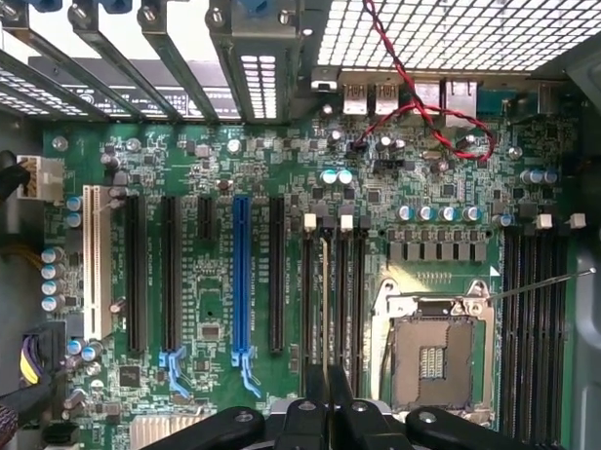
**Question:** distance from camera to the surface at x=285, y=140? Report lengths in cm.
**Answer:** 22.9

**Question:** Is the surface at x=280, y=12 farther from the camera than the CPU socket at x=435, y=359?
**Answer:** no

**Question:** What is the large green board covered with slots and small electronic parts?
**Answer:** It is a computer motherboard.

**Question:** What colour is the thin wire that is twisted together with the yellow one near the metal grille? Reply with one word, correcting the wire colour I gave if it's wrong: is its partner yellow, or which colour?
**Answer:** Red

**Question:** quick q: the surface at x=187, y=187 under 10 centimetres from the cam?
**Answer:** no

**Question:** I need the actual distance from the CPU socket at x=435, y=359 to the surface at x=187, y=187, not the on-screen one. Report lengths in cm.
**Answer:** 18.4

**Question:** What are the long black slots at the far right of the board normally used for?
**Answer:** Holding memory modules

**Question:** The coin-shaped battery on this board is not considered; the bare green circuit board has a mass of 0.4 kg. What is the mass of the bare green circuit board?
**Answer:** The bare green circuit board has a mass of 0.4 kg.

